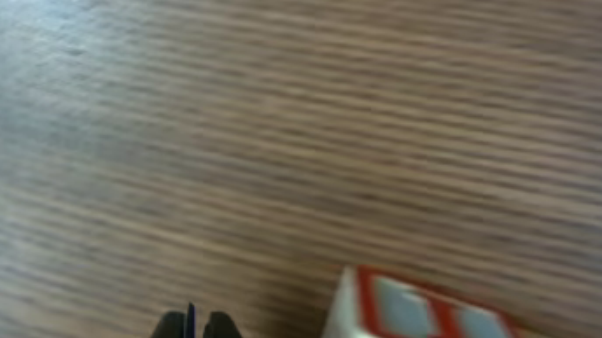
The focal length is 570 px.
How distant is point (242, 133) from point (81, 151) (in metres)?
0.04

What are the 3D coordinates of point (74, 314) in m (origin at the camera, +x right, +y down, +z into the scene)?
(-0.050, 0.033, 0.122)

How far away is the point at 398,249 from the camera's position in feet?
0.38

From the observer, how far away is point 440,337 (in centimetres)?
9.2

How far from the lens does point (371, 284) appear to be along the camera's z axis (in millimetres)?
106

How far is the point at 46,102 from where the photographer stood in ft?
0.37

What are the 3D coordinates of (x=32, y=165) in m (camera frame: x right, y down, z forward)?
(-0.058, 0.000, 0.116)

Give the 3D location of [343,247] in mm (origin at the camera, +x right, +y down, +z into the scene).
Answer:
(8, 15, 115)

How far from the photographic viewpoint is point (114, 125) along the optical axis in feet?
0.37

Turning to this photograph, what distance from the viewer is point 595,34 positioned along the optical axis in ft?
0.35

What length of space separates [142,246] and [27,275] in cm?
2.9

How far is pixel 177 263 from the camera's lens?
0.12 m

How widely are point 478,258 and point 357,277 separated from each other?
0.02 meters

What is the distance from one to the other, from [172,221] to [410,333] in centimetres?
5.2

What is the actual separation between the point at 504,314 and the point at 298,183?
0.147ft

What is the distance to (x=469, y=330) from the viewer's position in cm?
9.9

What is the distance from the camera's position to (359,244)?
0.378ft
